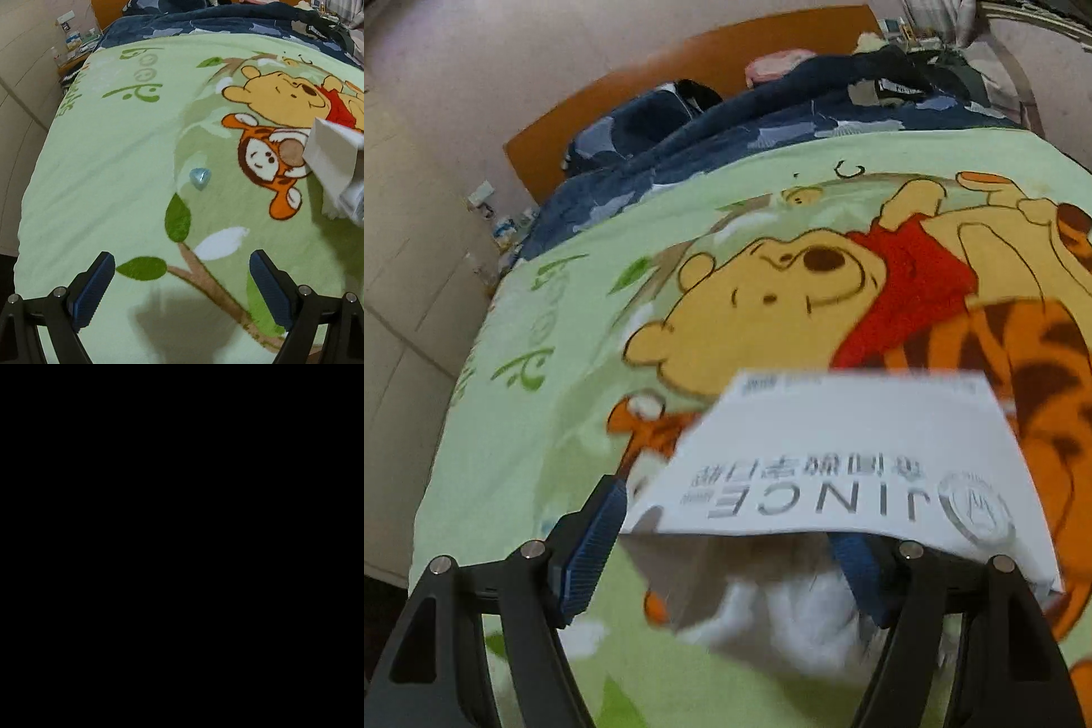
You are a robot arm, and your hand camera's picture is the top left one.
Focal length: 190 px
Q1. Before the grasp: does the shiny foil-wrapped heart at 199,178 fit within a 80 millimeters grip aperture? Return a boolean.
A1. true

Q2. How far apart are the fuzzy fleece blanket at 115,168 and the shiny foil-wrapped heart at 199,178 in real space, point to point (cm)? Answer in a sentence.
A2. The distance from the fuzzy fleece blanket at 115,168 to the shiny foil-wrapped heart at 199,178 is 18.6 centimeters.

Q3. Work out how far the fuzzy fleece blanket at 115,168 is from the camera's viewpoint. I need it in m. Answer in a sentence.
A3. In this image, the depth of the fuzzy fleece blanket at 115,168 is roughly 0.382 meters.

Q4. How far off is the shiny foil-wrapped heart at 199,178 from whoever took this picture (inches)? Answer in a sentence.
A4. From where the picture was taken, the shiny foil-wrapped heart at 199,178 is about 13.2 inches away.

